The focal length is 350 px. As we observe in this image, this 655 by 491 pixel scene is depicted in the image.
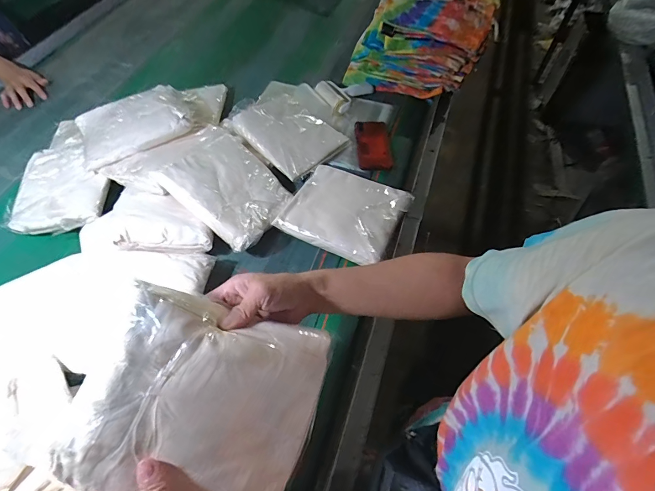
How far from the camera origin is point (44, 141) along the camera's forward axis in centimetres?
90.3

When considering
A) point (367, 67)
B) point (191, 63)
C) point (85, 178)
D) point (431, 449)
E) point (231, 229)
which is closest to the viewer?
point (431, 449)

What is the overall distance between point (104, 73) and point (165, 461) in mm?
1123

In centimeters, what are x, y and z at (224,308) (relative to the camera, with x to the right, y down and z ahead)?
(-11.7, 7.1, 40.0)

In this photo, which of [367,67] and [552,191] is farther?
[552,191]

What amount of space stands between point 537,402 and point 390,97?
83.3cm

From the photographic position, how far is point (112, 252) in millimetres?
644

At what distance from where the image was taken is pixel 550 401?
0.269 meters

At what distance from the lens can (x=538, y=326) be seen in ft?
0.996

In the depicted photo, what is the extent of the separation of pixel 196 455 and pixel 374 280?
26.7 centimetres

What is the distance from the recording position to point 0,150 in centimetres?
88.6

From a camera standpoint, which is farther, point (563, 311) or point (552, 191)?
point (552, 191)

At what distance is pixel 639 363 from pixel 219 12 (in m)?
1.660

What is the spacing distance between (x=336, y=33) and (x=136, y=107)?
63.5cm

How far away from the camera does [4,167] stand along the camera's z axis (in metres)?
0.857

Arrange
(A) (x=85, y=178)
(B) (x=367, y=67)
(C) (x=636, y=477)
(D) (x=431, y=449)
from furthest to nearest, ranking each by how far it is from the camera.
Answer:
(B) (x=367, y=67) → (A) (x=85, y=178) → (D) (x=431, y=449) → (C) (x=636, y=477)

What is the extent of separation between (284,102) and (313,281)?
0.592 metres

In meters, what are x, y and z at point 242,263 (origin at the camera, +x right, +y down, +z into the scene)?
(-0.171, 0.037, 0.704)

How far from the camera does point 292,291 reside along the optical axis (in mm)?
415

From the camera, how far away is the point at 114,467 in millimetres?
309

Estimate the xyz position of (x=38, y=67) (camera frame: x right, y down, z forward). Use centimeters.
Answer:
(-87.6, -53.9, 106.7)

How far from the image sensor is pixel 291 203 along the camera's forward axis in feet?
2.390
